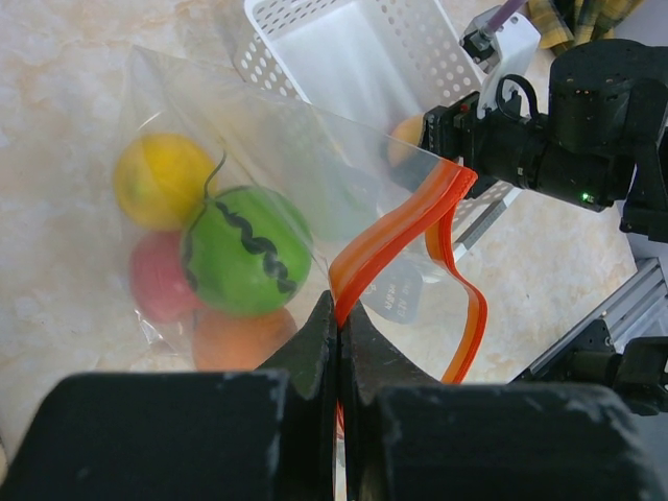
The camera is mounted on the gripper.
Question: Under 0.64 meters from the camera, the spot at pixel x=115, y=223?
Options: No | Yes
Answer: Yes

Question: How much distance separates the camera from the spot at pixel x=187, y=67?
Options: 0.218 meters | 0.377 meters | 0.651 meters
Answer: 0.377 meters

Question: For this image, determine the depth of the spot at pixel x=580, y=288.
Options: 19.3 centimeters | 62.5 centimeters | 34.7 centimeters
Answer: 62.5 centimeters

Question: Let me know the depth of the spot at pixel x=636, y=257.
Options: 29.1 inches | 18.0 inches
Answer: 29.1 inches

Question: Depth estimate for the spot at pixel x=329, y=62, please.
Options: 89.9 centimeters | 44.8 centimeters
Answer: 44.8 centimeters

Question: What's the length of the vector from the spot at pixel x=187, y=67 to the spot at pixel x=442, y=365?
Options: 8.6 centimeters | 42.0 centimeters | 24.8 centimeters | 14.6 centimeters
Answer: 42.0 centimeters

